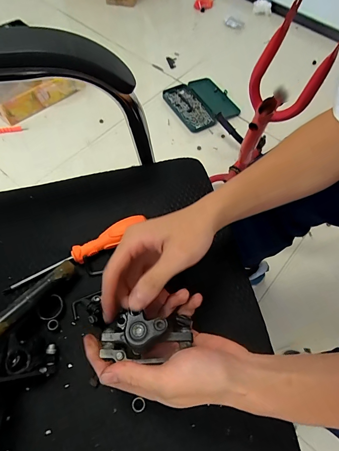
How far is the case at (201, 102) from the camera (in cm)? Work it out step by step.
Opposite edges: (162, 92), (239, 114)
Actual size across the view ≈ 32.5 cm
Size in pixels = √((239 − 162)² + (114 − 92)²) = 80 px
Focal length ≈ 290 px
Distance = focal length × actual size ÷ size in pixels = 290 × 32.5 ÷ 80 = 117.8 cm
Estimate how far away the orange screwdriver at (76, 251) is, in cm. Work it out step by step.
Opposite edges: (8, 291), (143, 216)
Actual size across the view ≈ 20.2 cm
Size in pixels = √((143 − 8)² + (291 − 216)²) = 154 px
Distance = focal length × actual size ÷ size in pixels = 290 × 20.2 ÷ 154 = 38.0 cm
